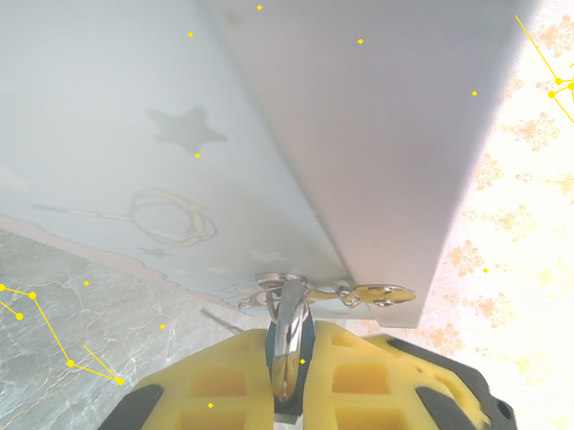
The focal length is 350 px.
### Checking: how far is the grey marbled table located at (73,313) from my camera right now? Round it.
5 inches

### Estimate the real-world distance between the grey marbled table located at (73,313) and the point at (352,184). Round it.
4 inches

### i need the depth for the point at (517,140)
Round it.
21 inches

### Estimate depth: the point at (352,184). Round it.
2 inches

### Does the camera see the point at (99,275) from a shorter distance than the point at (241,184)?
no

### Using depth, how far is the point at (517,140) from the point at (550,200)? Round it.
4 inches

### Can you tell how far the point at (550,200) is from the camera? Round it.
21 inches

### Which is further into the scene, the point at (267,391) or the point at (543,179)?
the point at (543,179)

